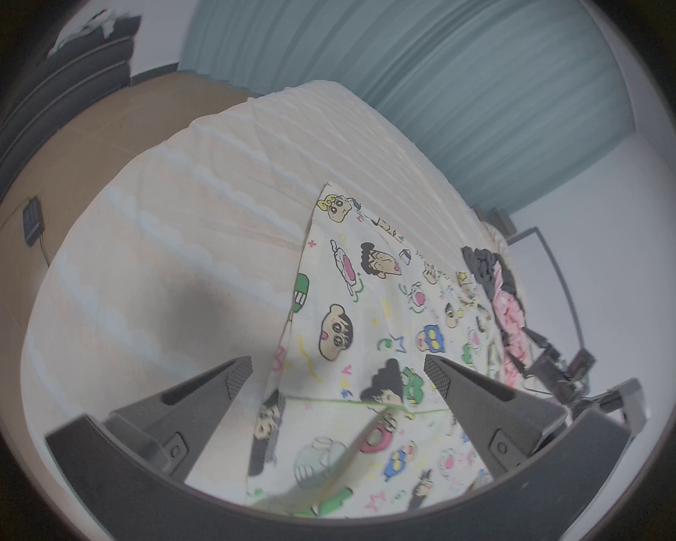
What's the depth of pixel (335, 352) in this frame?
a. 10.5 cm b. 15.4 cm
b. 15.4 cm
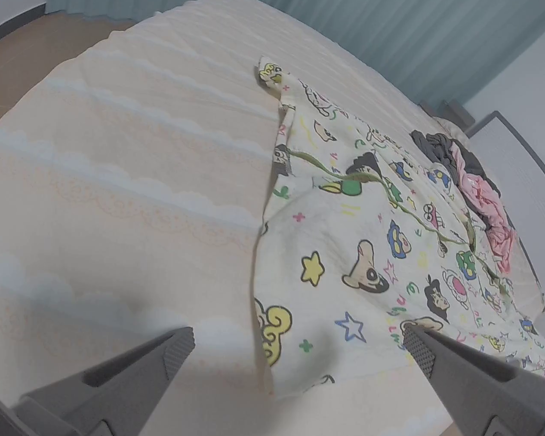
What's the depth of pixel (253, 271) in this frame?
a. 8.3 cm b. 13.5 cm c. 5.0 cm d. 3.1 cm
b. 13.5 cm
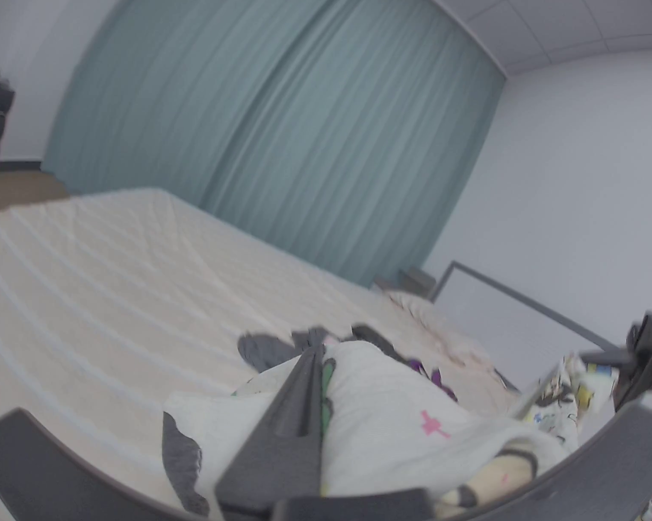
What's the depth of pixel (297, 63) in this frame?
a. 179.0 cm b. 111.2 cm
b. 111.2 cm
